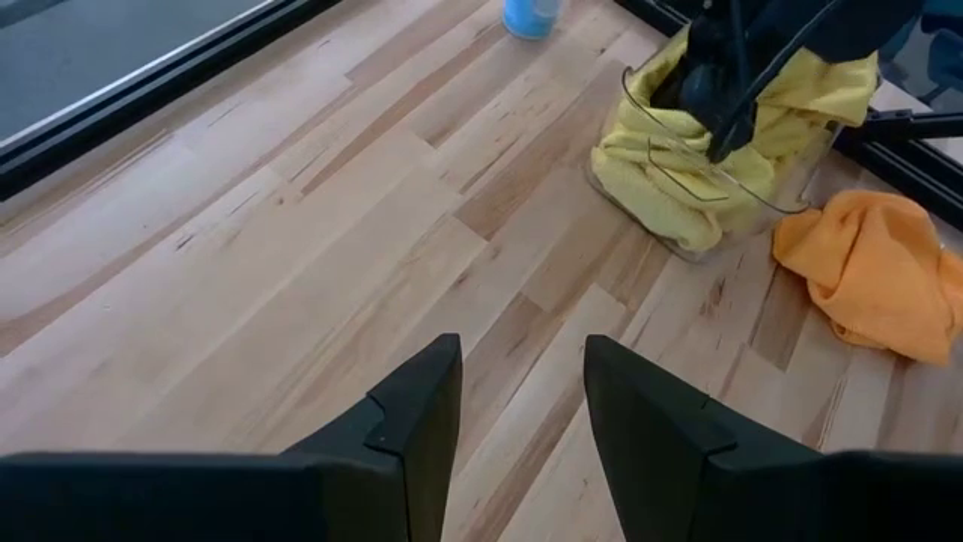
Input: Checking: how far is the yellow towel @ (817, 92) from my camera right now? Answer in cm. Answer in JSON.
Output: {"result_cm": 37.2}
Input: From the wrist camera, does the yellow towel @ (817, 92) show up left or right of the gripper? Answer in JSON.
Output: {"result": "right"}
